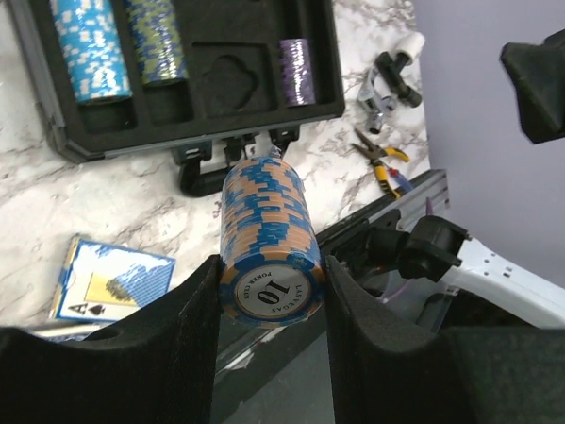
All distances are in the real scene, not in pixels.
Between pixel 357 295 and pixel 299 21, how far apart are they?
1.275ft

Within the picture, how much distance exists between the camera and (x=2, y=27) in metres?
0.278

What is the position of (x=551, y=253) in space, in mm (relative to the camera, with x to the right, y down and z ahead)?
(527, 81, 705)

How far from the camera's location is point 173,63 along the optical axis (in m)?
0.296

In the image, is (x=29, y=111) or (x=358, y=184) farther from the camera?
(x=358, y=184)

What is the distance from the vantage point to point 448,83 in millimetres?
728

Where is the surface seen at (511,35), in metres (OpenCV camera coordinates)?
(0.399, -0.307, 0.631)

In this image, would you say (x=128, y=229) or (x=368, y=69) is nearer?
(x=128, y=229)

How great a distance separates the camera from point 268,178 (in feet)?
0.537

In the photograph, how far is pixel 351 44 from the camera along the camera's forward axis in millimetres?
565

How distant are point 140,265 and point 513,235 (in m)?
0.729

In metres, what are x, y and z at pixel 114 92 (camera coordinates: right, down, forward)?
(-0.121, -0.086, 0.268)

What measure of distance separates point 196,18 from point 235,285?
0.285 meters

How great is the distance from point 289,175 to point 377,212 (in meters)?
0.486

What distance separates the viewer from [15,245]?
28.9 cm

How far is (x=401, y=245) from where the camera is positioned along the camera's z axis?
56.6 centimetres

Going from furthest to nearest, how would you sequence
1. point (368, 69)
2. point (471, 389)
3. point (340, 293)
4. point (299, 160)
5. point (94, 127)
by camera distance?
point (368, 69)
point (299, 160)
point (94, 127)
point (340, 293)
point (471, 389)

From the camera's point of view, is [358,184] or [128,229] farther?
[358,184]

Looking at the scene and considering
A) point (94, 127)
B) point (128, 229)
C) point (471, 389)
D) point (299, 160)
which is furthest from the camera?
point (299, 160)

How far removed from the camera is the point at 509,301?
48.9 cm

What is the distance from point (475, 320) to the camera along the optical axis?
72.4 centimetres

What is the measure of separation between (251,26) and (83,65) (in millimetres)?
173

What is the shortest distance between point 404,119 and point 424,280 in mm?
339
